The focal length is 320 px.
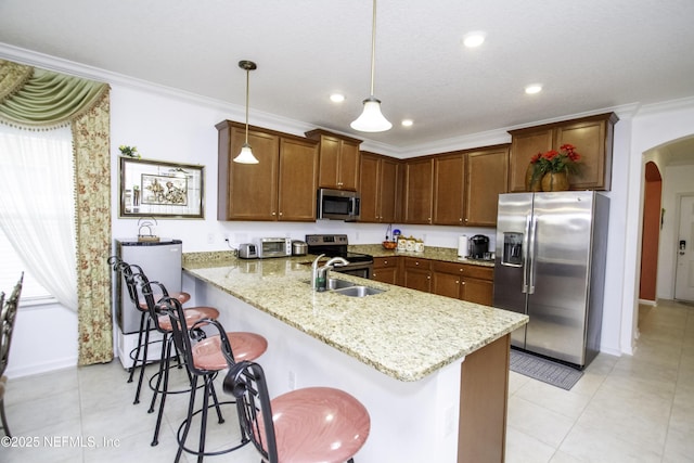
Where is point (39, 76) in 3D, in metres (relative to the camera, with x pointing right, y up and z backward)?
(-2.45, 1.23, -2.54)

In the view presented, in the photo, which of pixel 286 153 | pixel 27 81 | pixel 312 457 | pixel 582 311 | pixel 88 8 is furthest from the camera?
pixel 286 153

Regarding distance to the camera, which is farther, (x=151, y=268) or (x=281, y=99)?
(x=281, y=99)

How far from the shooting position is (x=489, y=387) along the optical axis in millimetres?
1555

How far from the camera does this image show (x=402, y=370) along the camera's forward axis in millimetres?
1021

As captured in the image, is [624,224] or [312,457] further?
[624,224]

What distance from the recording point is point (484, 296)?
3795 millimetres

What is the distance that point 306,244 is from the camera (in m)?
4.12

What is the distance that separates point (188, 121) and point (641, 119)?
4.75 m

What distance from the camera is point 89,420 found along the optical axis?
2.13 metres

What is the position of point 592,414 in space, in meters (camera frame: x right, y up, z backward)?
(1.81, -1.35, -2.35)

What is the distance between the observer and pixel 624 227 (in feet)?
11.0

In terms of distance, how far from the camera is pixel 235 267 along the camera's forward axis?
121 inches

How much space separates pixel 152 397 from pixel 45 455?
0.65m

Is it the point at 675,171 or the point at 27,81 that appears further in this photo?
the point at 675,171

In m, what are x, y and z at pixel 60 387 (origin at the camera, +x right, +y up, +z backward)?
(-2.25, -1.23, -2.50)

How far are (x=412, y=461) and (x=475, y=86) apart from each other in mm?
2904

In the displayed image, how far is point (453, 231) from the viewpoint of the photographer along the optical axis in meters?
4.80

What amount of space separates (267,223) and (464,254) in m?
2.70

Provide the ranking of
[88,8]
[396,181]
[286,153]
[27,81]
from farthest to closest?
[396,181] > [286,153] > [27,81] > [88,8]

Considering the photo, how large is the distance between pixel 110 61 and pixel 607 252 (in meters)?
5.11

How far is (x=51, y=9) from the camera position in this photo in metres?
1.99

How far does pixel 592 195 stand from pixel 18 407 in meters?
4.91
